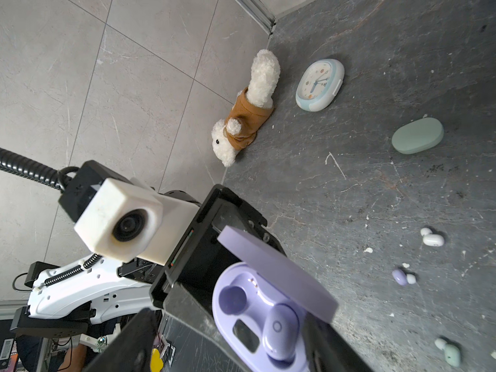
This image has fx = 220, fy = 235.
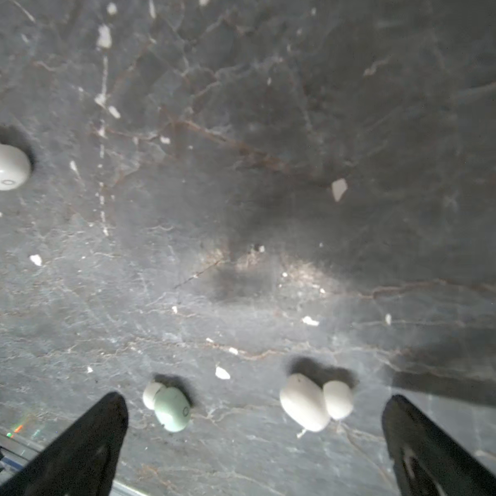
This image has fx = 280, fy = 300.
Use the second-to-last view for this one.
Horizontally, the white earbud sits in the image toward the right.
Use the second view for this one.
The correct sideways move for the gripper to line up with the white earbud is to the left.
